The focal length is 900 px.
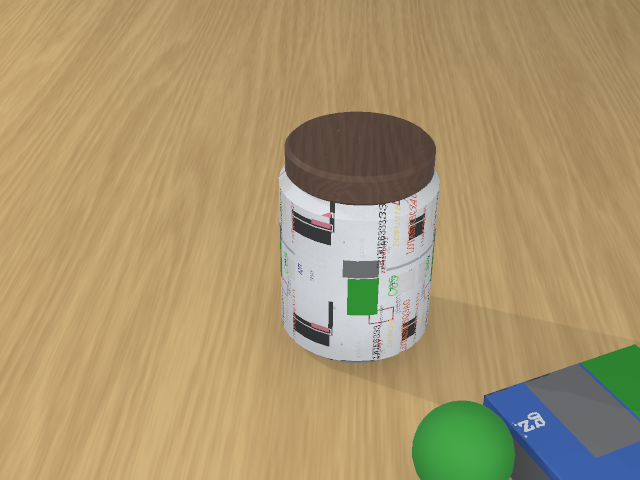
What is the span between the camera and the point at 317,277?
42.9 centimetres

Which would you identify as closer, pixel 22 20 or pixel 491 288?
pixel 491 288

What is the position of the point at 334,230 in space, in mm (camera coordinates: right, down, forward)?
(7, -4, 411)

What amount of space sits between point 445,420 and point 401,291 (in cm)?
8.4

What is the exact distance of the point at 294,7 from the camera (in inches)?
36.40

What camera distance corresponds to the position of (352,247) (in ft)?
1.36

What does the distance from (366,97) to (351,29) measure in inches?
6.31

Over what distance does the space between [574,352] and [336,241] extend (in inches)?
5.79

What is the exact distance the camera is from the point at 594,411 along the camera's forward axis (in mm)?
390

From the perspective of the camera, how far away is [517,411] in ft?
1.28

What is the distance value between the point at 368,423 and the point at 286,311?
75 millimetres

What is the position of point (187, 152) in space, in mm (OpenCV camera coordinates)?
(-96, -63, 653)

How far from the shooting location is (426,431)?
1.215 ft

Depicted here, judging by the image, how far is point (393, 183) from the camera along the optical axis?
402 millimetres

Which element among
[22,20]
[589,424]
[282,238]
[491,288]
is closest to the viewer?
[589,424]

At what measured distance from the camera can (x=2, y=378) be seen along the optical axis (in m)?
0.45

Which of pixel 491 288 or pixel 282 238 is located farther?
pixel 491 288
